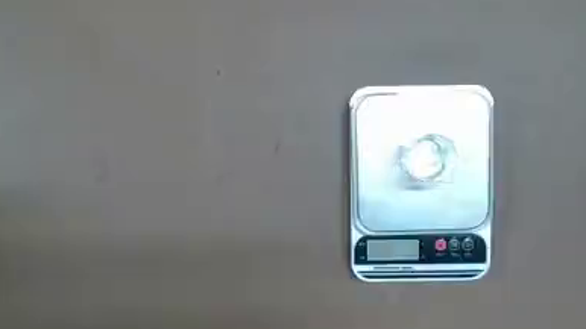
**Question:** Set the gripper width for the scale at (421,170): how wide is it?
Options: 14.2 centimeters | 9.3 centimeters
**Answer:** 14.2 centimeters

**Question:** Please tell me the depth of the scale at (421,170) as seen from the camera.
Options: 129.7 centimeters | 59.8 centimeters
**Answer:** 59.8 centimeters

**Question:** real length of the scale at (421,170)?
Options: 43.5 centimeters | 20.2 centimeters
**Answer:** 20.2 centimeters

